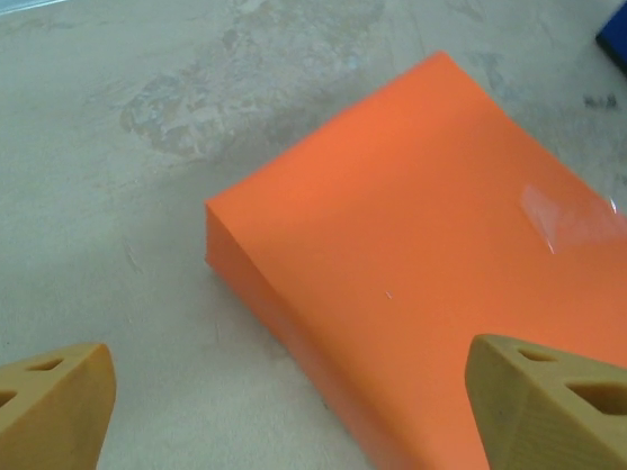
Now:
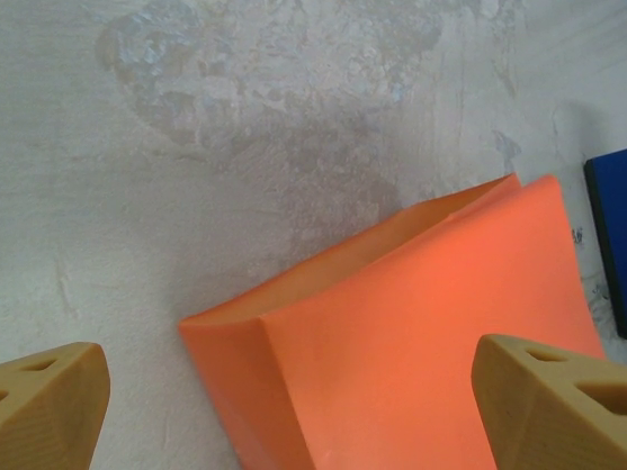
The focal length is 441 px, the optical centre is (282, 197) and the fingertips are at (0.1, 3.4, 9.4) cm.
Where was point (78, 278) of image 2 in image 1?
[139, 250]
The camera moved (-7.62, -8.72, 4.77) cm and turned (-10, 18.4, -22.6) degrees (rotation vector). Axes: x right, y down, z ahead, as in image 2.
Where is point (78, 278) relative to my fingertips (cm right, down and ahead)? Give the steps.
Same point in image 1: (139, 250)
Lens distortion: small
With the camera's turn undone = (139, 250) rotated by (10, -18.4, 22.6) degrees = (-36, 75)
Parallax in y = 75 − 278 = -203 px
Pixels from centre = 75 − 197 = -122 px
Depth = (focal length × move down − pixels from centre × move ahead) / parallax = (441 × (-8.72) − (-122) × 4.77) / (-203) = (-3845.52 − (-581.94)) / (-203) = -3263.58 / (-203) = 16.1 cm
Right of the camera = (x − centre x) × depth / focal length = (78 − 282) × 16.1 / 441 = -7.4 cm
Down from the camera = (y − centre y) × depth / focal length = (278 − 197) × 16.1 / 441 = 3.0 cm
Offset = (right, down, depth) − fingertips = (-7.4, 3.0, 16.1) − (0.1, 3.4, 9.4) = (-7.5, -0.4, 6.7) cm
Would the fingertips close on that exact spot? no
